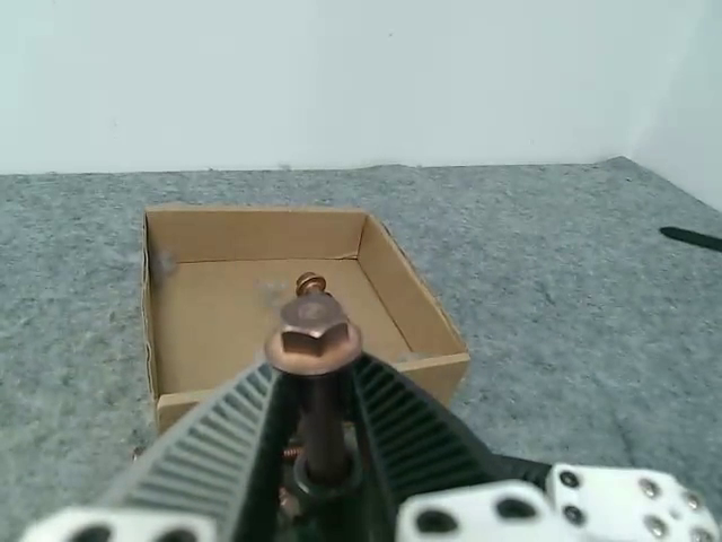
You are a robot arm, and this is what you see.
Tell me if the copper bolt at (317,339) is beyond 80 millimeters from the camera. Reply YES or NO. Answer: YES
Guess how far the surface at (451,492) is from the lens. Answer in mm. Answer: ~75 millimeters
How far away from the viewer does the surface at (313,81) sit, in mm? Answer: ~531 millimeters
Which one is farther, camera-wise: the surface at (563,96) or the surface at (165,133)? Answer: the surface at (563,96)
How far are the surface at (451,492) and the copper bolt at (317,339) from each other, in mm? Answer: ~45 millimeters
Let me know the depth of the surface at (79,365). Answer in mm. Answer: ~315 millimeters
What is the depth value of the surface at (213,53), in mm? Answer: ~481 millimeters
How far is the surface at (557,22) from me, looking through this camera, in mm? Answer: ~587 millimeters
